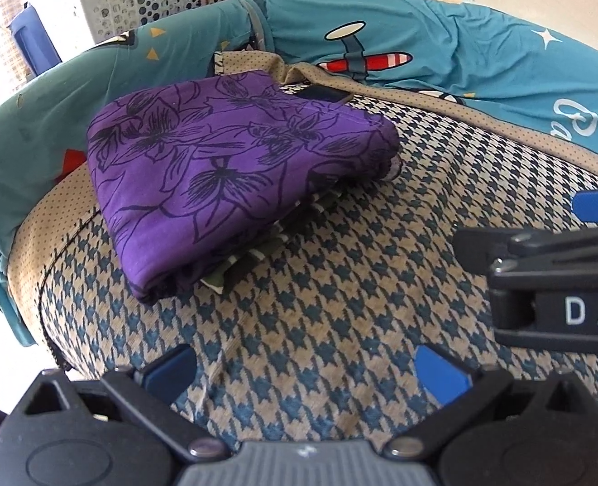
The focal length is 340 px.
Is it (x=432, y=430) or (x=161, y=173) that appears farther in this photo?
(x=161, y=173)

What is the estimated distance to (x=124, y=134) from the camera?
0.978ft

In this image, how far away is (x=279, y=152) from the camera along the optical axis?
25.5 centimetres

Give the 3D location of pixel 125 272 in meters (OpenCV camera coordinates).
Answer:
(-0.122, 0.019, 0.214)

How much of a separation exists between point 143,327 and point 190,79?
0.408 m

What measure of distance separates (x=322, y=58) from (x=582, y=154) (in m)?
0.457

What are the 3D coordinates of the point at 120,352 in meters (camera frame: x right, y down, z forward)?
(-0.146, 0.086, 0.237)

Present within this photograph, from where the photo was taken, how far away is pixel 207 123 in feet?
0.986

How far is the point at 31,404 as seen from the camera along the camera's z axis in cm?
6.1

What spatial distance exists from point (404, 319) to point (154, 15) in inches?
24.82

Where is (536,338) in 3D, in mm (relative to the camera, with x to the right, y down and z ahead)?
(56, 21, 63)

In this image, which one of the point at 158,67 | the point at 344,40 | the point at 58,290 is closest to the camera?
the point at 58,290

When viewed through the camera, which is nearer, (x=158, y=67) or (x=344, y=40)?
(x=158, y=67)

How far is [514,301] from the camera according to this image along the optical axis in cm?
6.6

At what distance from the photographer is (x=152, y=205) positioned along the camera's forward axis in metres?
0.237

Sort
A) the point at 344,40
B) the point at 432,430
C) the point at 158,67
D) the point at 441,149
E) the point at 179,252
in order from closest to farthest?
1. the point at 432,430
2. the point at 179,252
3. the point at 441,149
4. the point at 158,67
5. the point at 344,40

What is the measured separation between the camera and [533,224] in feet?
0.966

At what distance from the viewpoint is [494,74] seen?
401 millimetres

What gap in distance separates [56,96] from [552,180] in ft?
2.054

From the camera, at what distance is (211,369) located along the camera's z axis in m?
0.220

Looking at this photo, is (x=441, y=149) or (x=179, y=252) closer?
(x=179, y=252)

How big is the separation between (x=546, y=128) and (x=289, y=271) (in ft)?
1.436

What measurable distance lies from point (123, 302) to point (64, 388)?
0.208m
